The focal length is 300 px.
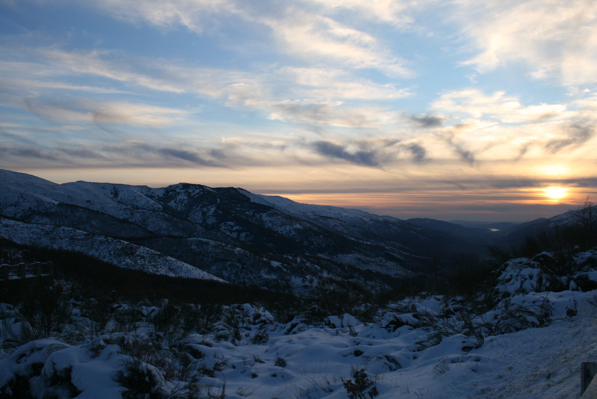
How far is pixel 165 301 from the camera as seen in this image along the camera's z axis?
39.2 feet

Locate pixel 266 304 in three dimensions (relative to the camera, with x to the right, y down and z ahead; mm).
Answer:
(-1426, 4641, 13062)

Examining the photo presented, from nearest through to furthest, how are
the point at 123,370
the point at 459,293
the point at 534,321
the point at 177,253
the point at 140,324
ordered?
the point at 123,370 < the point at 534,321 < the point at 140,324 < the point at 459,293 < the point at 177,253

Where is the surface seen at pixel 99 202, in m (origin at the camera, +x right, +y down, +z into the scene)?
(-47.63, 0.64, 71.00)

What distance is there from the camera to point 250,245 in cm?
6512

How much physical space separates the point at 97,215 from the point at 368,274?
5407 centimetres

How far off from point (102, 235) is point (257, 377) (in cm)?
3661

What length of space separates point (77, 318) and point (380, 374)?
25.3ft

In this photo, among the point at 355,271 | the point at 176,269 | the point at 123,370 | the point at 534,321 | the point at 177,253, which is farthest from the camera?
the point at 355,271

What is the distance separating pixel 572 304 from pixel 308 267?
4105 centimetres

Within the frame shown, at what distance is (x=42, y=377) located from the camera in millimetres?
3441

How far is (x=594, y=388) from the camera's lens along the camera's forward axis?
1777mm

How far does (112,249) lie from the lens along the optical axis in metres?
30.9

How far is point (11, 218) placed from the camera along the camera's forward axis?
3609 centimetres

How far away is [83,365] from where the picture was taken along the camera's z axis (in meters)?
3.48

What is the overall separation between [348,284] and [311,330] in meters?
31.0

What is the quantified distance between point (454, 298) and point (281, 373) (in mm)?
7039

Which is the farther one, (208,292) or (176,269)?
(176,269)

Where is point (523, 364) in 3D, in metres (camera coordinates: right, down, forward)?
(2.67, 1.94, 3.50)

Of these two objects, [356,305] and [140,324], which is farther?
[356,305]

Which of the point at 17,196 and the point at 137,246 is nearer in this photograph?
the point at 137,246

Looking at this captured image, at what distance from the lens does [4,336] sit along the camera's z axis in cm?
559

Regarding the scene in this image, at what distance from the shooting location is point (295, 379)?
477 cm
